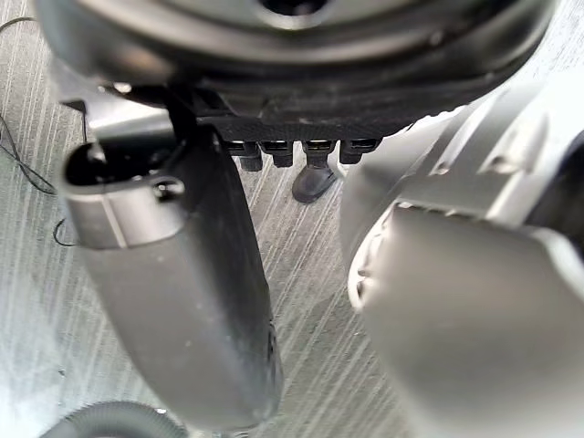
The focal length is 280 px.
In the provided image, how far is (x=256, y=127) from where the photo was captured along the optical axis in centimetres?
7.1

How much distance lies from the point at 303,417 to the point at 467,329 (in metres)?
0.826

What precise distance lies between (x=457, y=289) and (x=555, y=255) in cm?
2.8

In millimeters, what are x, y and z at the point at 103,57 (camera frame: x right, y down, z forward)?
(-29, -25, 42)

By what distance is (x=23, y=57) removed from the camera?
2.060 feet

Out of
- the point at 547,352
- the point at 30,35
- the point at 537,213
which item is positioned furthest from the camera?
the point at 30,35

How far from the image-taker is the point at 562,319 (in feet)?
0.230

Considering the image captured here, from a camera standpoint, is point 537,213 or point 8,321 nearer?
point 537,213

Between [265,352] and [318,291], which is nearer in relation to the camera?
[265,352]

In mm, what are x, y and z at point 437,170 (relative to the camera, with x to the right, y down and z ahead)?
(73, -28, 144)

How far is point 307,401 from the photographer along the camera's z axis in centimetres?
73.4

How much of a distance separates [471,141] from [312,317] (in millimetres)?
604

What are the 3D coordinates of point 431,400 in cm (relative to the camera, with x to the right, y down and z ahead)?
(4.2, 5.6, 8.8)

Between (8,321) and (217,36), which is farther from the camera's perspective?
(8,321)

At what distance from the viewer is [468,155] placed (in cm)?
13.4

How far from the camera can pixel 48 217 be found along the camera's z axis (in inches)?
28.19

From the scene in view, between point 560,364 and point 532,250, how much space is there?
32mm

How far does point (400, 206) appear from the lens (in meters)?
0.141

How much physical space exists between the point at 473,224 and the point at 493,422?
6.3cm

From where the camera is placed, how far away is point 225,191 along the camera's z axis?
0.201 ft

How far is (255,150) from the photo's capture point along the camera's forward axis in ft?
0.348

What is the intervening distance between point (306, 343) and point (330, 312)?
0.109 metres

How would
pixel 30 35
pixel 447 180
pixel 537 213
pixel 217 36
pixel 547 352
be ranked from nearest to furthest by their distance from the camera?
pixel 217 36, pixel 547 352, pixel 537 213, pixel 447 180, pixel 30 35
